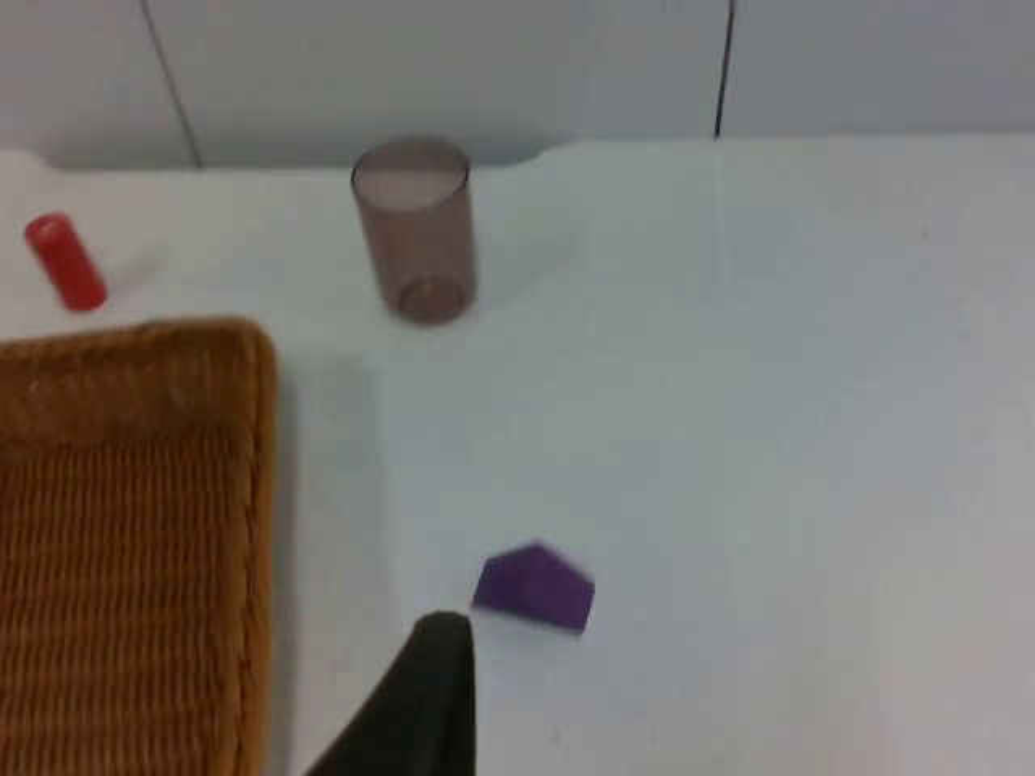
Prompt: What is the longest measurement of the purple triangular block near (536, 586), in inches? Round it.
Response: 2 inches

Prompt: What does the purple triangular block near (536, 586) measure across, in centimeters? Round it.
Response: 4 centimeters

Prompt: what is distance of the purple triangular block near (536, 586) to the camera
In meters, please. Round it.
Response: 0.47 meters

